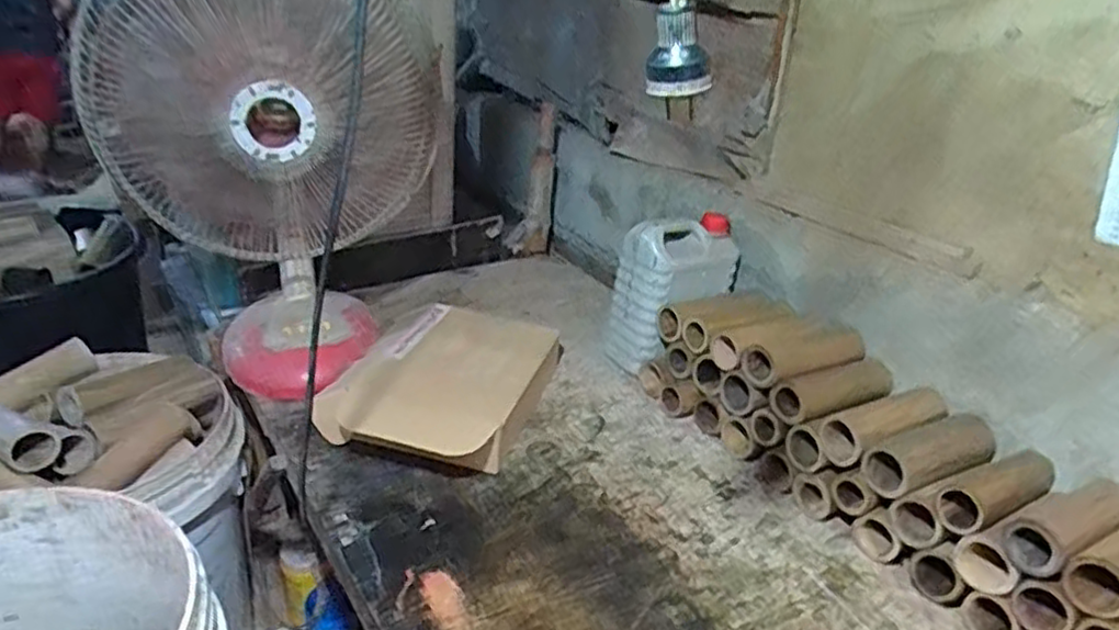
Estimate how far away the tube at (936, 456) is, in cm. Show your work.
Endpoints: (864, 479), (989, 427)
Real size ~ 15.4 cm
Size in the image = sqrt((989 - 864)**2 + (479 - 427)**2) = 135 px
Focal length ~ 740 px
Depth = focal length * real size / size in the image = 740 * 15.4 / 135 = 84.4 cm
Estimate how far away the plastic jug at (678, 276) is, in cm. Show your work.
Endpoints: (603, 336), (729, 224)
Real size ~ 26.0 cm
Size in the image = sqrt((729 - 603)**2 + (336 - 224)**2) = 169 px
Depth = focal length * real size / size in the image = 740 * 26.0 / 169 = 113.8 cm
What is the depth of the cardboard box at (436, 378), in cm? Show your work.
Endpoints: (315, 396), (518, 433)
Real size ~ 27.9 cm
Size in the image = sqrt((518 - 315)**2 + (433 - 396)**2) = 206 px
Depth = focal length * real size / size in the image = 740 * 27.9 / 206 = 100.2 cm
